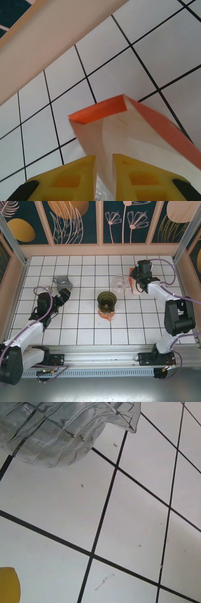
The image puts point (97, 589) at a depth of 24.3 centimetres.
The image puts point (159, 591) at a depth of 29.5 centimetres.
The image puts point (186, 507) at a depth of 36.7 centimetres.
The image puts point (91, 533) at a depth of 25.1 centimetres.
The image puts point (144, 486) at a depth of 31.4 centimetres.
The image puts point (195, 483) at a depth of 39.8 centimetres.
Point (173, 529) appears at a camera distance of 33.5 centimetres.
